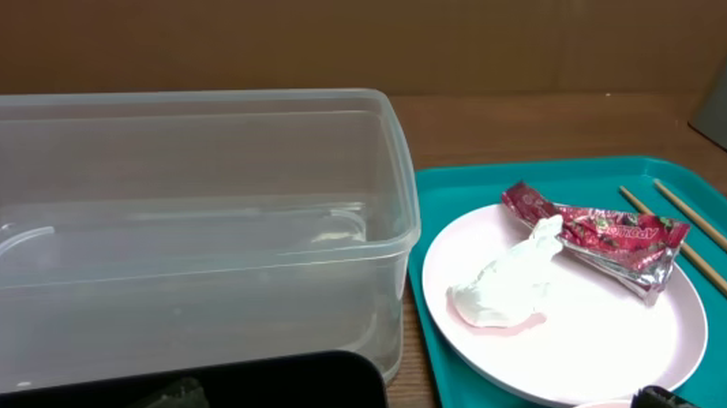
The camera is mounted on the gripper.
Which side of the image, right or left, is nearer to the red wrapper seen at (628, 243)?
Right.
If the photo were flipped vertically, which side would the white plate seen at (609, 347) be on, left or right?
Right.
